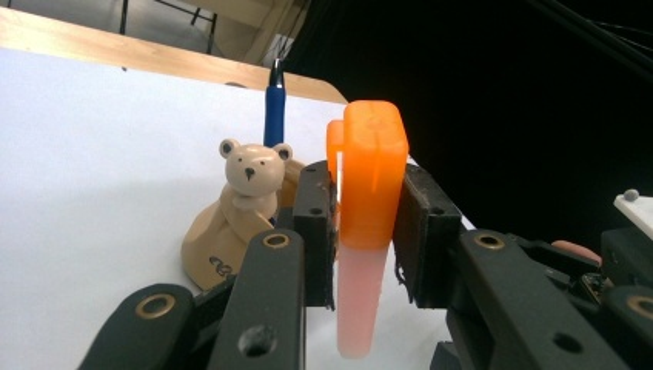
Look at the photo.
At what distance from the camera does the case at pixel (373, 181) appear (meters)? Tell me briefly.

Measured from the camera, the case at pixel (373, 181) is 0.086 m away.

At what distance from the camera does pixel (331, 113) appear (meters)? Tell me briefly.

Measured from the camera, pixel (331, 113) is 0.508 m away.

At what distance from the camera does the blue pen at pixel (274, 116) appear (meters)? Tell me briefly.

Measured from the camera, the blue pen at pixel (274, 116) is 0.191 m away.

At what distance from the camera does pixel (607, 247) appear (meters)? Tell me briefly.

Measured from the camera, pixel (607, 247) is 0.186 m away.

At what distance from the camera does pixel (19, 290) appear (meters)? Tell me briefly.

Measured from the camera, pixel (19, 290) is 0.157 m away.

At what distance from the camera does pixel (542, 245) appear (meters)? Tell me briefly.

Measured from the camera, pixel (542, 245) is 0.215 m away.

